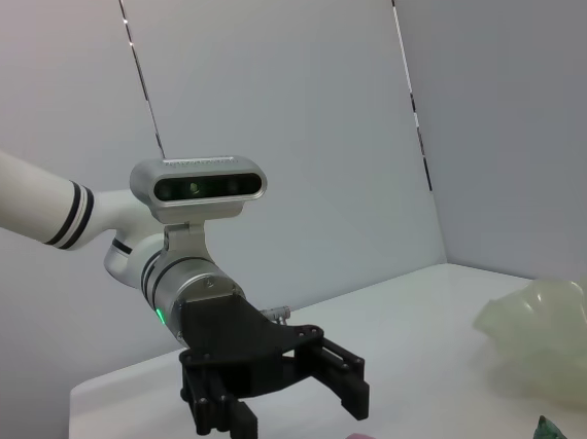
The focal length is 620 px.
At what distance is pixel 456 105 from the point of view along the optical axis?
88.4 cm

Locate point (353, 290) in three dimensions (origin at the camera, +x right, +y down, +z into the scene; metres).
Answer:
(0.095, 0.112, 0.981)

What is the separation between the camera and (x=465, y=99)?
0.859m

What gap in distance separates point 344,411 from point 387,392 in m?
0.048

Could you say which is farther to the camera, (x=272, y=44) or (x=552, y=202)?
(x=272, y=44)

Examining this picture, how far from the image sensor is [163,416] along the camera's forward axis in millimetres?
653

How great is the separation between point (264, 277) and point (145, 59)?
0.352 m

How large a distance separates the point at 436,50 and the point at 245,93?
0.919 feet

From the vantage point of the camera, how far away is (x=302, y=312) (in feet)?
3.027

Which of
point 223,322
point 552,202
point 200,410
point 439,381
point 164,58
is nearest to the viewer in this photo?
point 200,410

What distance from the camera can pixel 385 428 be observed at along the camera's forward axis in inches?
20.29

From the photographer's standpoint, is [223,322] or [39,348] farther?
[39,348]

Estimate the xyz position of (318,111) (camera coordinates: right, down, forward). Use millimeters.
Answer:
(38, -164, 946)

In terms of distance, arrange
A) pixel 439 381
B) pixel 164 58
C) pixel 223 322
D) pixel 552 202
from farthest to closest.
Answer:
pixel 164 58 → pixel 552 202 → pixel 439 381 → pixel 223 322

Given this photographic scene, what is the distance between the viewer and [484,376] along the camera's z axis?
1.863 feet

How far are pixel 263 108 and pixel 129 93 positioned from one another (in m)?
0.188

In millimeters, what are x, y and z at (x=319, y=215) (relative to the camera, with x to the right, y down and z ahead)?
(40, -6, 957)

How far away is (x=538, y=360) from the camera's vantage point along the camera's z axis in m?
0.491

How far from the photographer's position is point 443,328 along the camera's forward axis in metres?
0.714

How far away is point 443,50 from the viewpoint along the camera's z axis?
2.886 ft

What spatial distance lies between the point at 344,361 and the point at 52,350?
0.593 metres

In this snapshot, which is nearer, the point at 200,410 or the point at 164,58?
the point at 200,410

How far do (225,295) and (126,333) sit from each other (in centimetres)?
46.7
